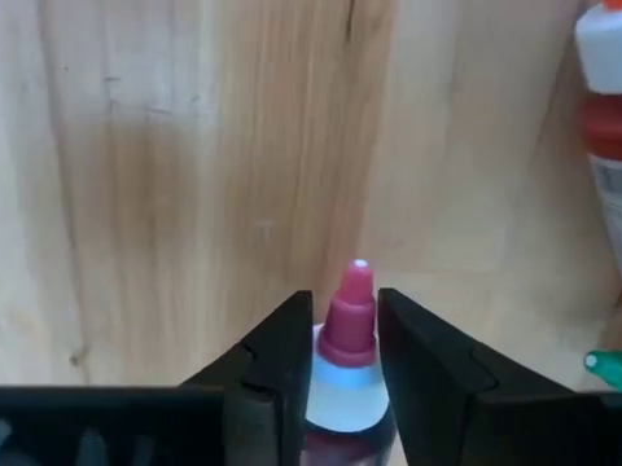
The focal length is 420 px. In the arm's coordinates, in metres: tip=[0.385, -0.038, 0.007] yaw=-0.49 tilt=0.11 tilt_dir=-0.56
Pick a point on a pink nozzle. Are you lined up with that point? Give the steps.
Pink nozzle: pixel (346, 335)
Going straight down, the gripper lands at: (348, 310)
Error right in the image ≈ -0.002 m
Error up in the image ≈ -0.002 m
Image right, in the arm's axes = (cos(yaw), sin(yaw)) = (cos(-0.49), sin(-0.49)) = (0.882, -0.471)
Image up, in the arm's axes = (-sin(yaw), cos(yaw)) = (0.471, 0.882)
Move = error right × image right + error up × image up = -0.002 × (0.882, -0.471) + (-0.002) × (0.471, 0.882) = (-0.003, -0.001) m
Target = tip + move = (0.385, -0.038) + (-0.003, -0.001) = (0.382, -0.039) m
Distance to move = √((-0.003)² + (-0.001)²) = 0.003 m
Lined up (within 0.02 m)? 0.003 < 0.02, so yes
